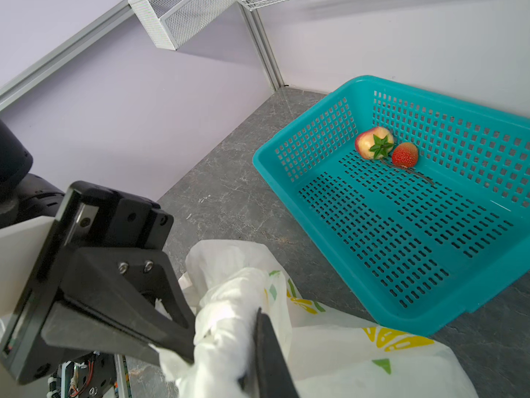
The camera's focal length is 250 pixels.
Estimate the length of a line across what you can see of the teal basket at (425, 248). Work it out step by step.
Physical span ≈ 26.1 cm
Edges: (328, 259), (514, 115)
Span in pixels = sqrt((514 - 328)^2 + (259 - 115)^2) = 235 px
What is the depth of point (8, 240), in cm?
12.2
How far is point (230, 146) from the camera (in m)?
0.74
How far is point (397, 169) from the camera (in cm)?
42.8
